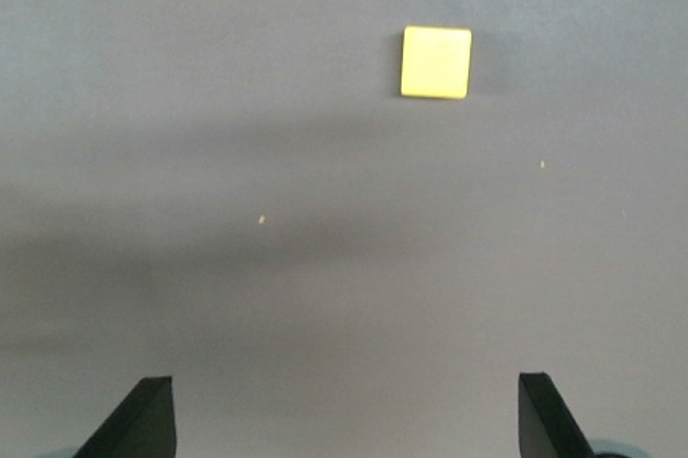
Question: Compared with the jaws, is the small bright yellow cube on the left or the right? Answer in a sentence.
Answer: To bring the tool in line with the small bright yellow cube, nudge it right.

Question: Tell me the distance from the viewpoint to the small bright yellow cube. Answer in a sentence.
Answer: The small bright yellow cube lies at roughly 432 mm from the camera.

